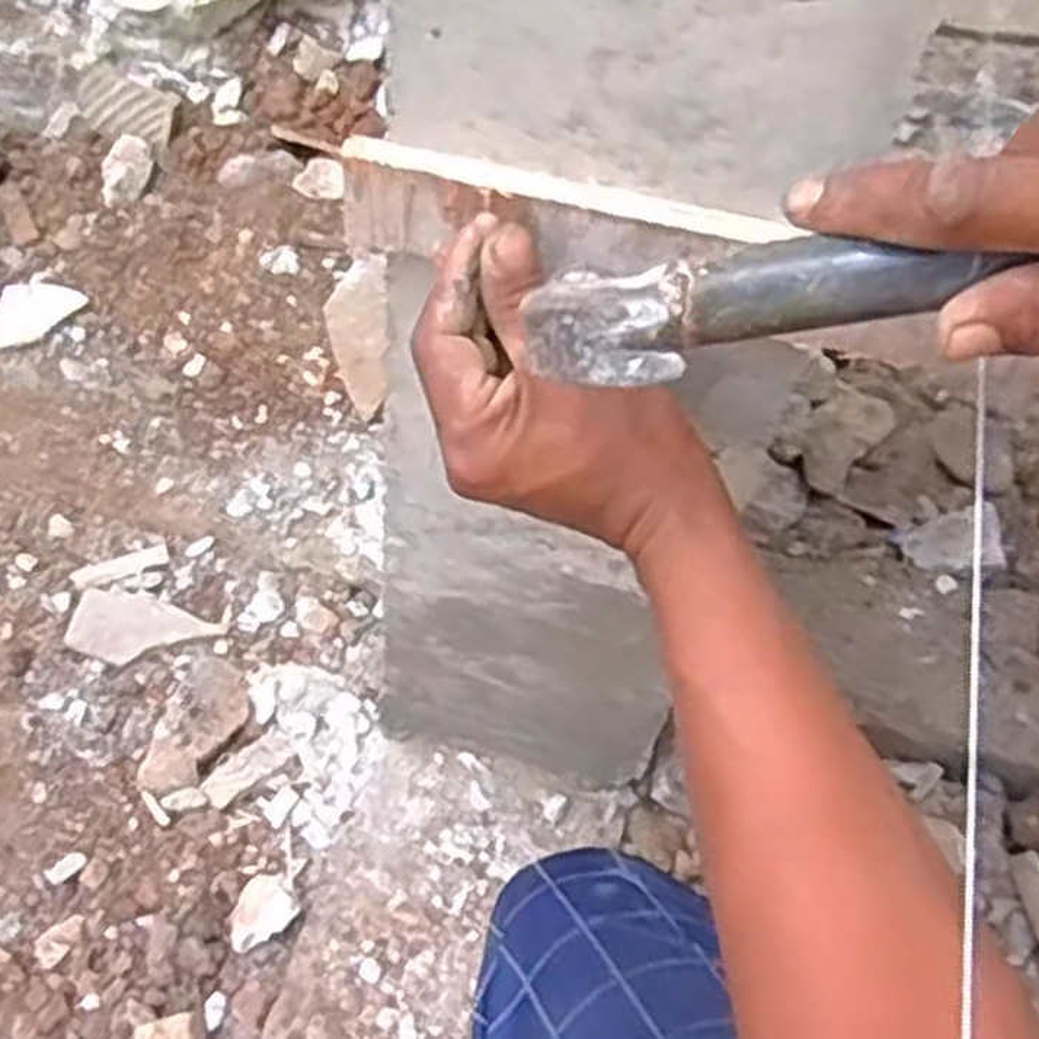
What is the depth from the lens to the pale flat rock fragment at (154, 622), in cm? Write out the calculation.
Edge pixels: (87, 589), (217, 636)
Physical size parallel to the image plane ~ 10.2 cm
Size in pixels = sqrt((217 - 87)**2 + (636 - 589)**2) = 138 px
Focal length ~ 1160 px
Depth = focal length * physical size / size in pixels = 1160 * 10.2 / 138 = 85.7 cm
